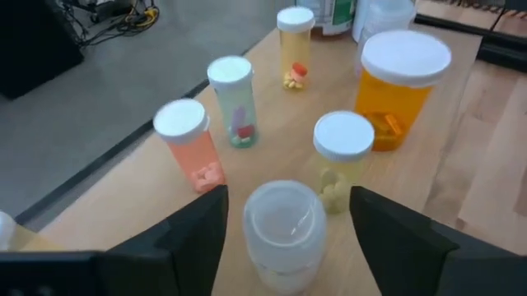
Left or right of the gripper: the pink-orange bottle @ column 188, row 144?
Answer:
left
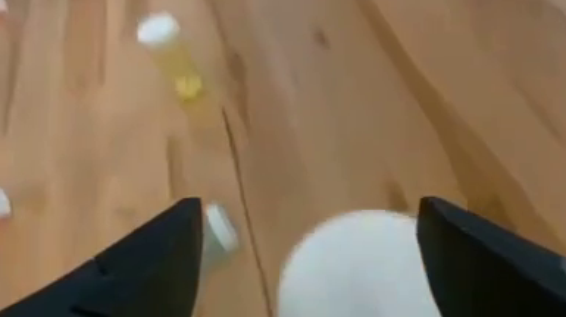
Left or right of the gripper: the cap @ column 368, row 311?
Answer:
right
